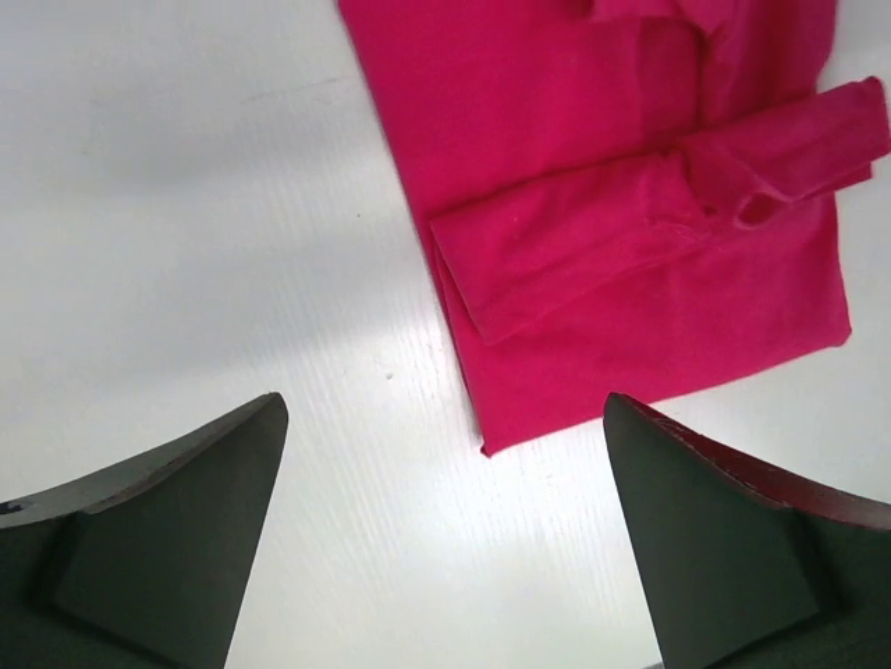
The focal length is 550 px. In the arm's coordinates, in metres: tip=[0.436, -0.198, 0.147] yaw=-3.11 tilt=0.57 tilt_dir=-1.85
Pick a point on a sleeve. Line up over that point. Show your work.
Sleeve: at (524, 250)
Spot straight below the gripper: (396, 292)
Gap right in the picture ≈ 0.059 m
Gap up in the picture ≈ 0.020 m
Picture right, in the arm's axes = (cos(yaw), sin(yaw)) = (cos(-3.11), sin(-3.11)) = (-1.000, -0.032)
Picture up, in the arm's axes = (-sin(yaw), cos(yaw)) = (0.032, -1.000)
Move = gap right · picture right + gap up · picture up = 0.059 · (-1.000, -0.032) + 0.020 · (0.032, -1.000) = (-0.058, -0.022) m
Target = tip + move = (0.436, -0.198) + (-0.058, -0.022) = (0.378, -0.220) m
Distance to move = √((-0.058)² + (-0.022)²) = 0.062 m
Lined up to begin with (within 0.02 m)? 0.062 ≥ 0.02, so no
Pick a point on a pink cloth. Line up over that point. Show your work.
Pink cloth: at (623, 167)
Spot straight below the gripper: (396, 292)
Gap right in the picture ≈ 0.104 m
Gap up in the picture ≈ 0.057 m
Picture right, in the arm's axes = (cos(yaw), sin(yaw)) = (cos(-3.11), sin(-3.11)) = (-1.000, -0.032)
Picture up, in the arm's axes = (-sin(yaw), cos(yaw)) = (0.032, -1.000)
Move = gap right · picture right + gap up · picture up = 0.104 · (-1.000, -0.032) + 0.057 · (0.032, -1.000) = (-0.102, -0.060) m
Target = tip + move = (0.436, -0.198) + (-0.102, -0.060) = (0.334, -0.258) m
Distance to move = √((-0.102)² + (-0.060)²) = 0.118 m
Lined up to begin with (within 0.02 m)? 0.118 ≥ 0.02, so no
